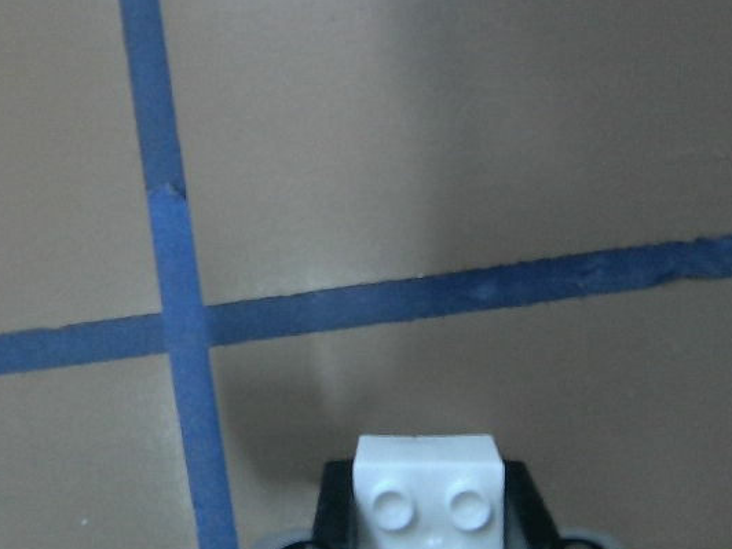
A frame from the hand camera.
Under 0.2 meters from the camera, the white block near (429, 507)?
yes
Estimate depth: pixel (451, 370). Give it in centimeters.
I'd estimate 16.3 centimeters.
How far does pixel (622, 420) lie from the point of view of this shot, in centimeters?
I'd estimate 16.0 centimeters.
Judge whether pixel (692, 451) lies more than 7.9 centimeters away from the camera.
yes
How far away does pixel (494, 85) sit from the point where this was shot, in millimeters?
Estimated at 155 millimeters.
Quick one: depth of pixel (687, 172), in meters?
Estimated at 0.153 meters.
